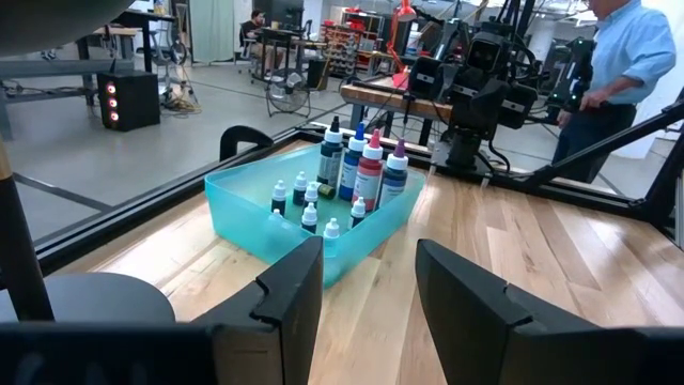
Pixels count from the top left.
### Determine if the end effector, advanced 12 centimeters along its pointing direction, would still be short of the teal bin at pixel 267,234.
Yes

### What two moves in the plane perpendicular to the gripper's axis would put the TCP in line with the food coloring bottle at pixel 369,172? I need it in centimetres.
Right: 2.5 centimeters / down: 8.7 centimeters

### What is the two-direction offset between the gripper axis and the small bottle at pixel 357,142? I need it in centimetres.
Right: 0.8 centimeters / down: 4.9 centimeters

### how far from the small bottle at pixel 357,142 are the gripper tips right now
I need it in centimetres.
Approx. 43.2 centimeters

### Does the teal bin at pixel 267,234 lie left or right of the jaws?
Left

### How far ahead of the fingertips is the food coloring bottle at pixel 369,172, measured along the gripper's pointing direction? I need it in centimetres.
Approx. 39.6 centimeters

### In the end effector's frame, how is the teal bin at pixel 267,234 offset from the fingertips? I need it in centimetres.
Left: 9.1 centimeters / down: 10.6 centimeters / forward: 22.8 centimeters

